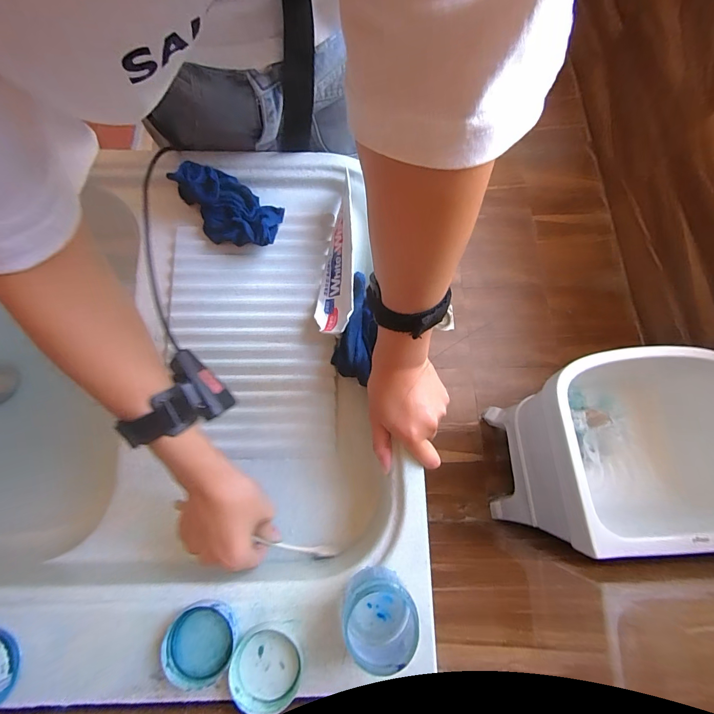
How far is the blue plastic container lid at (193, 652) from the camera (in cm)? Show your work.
Endpoints: (197, 603), (197, 690)
Actual span ≈ 7.0 cm
Apparent span = 690 - 603 = 87 px
Focal length ≈ 350 px
Depth = focal length · actual span / apparent span = 350 · 7.0 / 87 = 28.2 cm
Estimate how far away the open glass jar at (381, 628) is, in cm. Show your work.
Endpoints: (381, 566), (381, 677)
Actual span ≈ 8.7 cm
Apparent span = 677 - 566 = 111 px
Depth = focal length · actual span / apparent span = 350 · 8.7 / 111 = 27.4 cm
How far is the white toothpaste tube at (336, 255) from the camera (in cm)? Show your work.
Endpoints: (348, 171), (320, 331)
Actual span ≈ 19.2 cm
Apparent span = √((348 - 320)² + (331 - 171)²) = 162 px
Depth = focal length · actual span / apparent span = 350 · 19.2 / 162 = 41.5 cm
